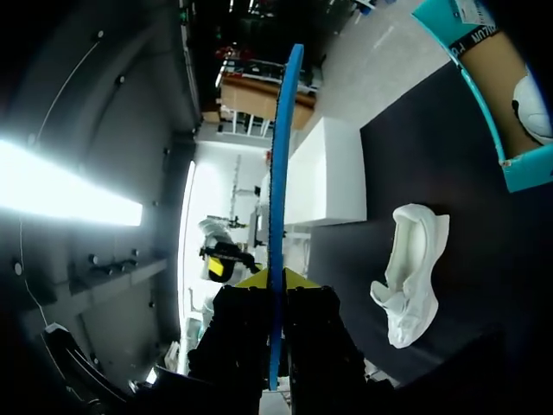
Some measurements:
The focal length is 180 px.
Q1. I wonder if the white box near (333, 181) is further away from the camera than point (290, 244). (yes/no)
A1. no

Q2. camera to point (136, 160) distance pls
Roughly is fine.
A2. about 290 centimeters

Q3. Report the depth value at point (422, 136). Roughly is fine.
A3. about 29 centimeters

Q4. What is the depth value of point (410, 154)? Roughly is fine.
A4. about 33 centimeters

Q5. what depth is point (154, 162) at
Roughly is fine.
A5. about 370 centimeters

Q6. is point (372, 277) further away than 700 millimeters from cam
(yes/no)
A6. no

